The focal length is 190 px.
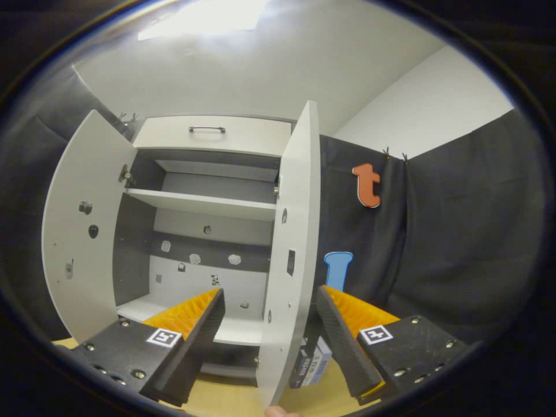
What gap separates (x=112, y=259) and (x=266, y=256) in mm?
591

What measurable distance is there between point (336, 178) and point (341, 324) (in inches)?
36.28

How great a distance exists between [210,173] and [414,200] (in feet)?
3.56

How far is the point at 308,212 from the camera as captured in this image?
22.8cm

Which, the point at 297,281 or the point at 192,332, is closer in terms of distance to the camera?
the point at 192,332

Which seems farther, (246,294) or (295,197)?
(246,294)

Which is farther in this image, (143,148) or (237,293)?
(237,293)

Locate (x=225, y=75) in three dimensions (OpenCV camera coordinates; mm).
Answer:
(-490, -1493, 1336)

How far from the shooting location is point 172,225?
26.73 inches

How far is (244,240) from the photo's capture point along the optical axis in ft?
2.48

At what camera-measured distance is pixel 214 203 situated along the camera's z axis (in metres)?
0.49

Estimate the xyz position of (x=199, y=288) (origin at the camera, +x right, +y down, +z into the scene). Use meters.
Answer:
(-0.328, 0.381, 0.668)

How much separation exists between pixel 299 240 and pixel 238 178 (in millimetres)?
591

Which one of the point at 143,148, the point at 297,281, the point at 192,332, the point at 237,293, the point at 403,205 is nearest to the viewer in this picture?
the point at 192,332

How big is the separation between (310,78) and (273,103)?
0.56 meters

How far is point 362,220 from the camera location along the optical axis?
90.9cm

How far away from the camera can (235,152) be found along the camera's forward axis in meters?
0.49

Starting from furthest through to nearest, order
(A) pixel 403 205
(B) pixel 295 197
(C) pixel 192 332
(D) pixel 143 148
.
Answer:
(A) pixel 403 205
(D) pixel 143 148
(B) pixel 295 197
(C) pixel 192 332

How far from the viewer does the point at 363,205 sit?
0.92m

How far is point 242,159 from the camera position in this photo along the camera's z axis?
537 mm

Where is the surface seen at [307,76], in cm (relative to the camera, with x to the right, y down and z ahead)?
(30.3, -144.7, 136.3)

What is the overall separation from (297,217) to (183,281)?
66.2 cm

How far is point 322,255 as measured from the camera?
87.0 centimetres
